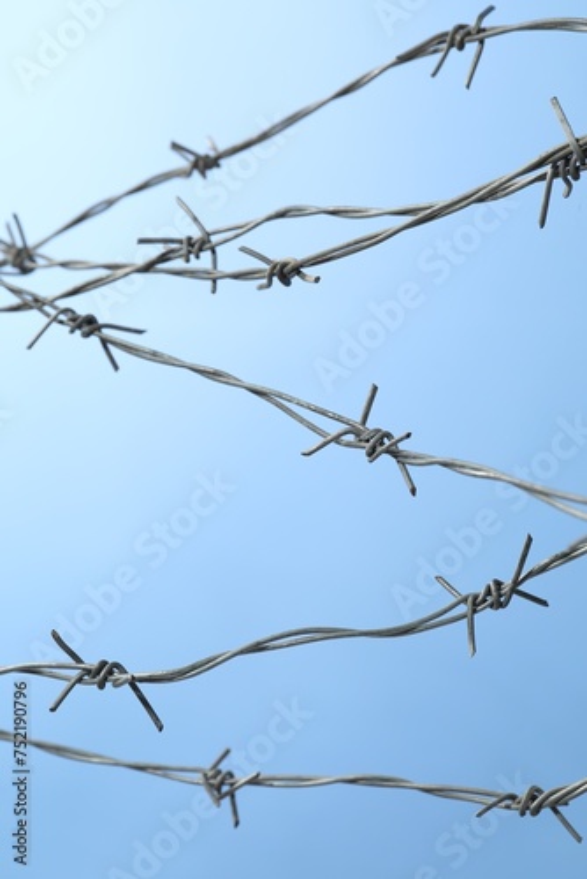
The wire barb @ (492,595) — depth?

60.2 centimetres

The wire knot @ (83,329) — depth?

67.5 centimetres

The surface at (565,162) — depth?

59.3 centimetres

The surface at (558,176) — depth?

59.3 centimetres

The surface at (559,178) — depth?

59.4 centimetres

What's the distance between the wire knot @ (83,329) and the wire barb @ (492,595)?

16.1 centimetres

